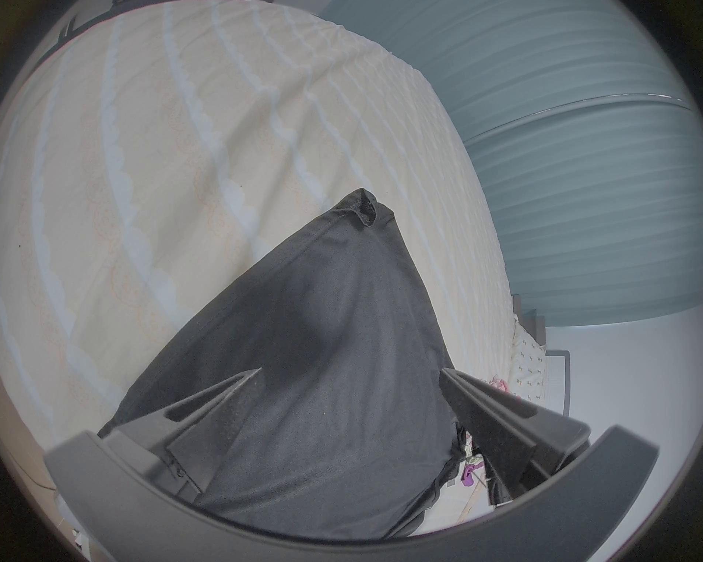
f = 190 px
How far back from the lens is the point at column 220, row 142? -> 11.2cm
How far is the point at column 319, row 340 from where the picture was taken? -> 15.4cm
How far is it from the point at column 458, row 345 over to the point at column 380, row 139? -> 40.9cm
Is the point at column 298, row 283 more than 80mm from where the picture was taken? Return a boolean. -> true
